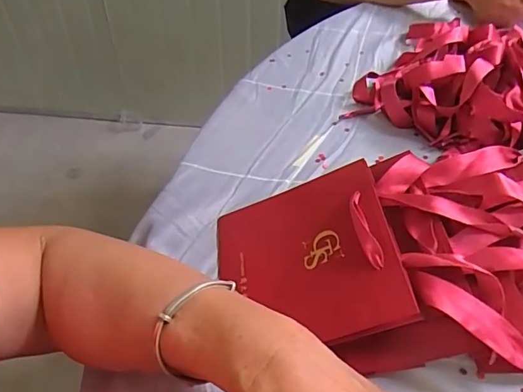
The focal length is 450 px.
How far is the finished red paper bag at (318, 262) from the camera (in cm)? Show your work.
Endpoints: (219, 277), (387, 220)
Physical size: about 13.2 cm
Size in pixels = sqrt((387 - 219)^2 + (277 - 220)^2) = 177 px
Distance = focal length * physical size / size in pixels = 450 * 13.2 / 177 = 33.6 cm
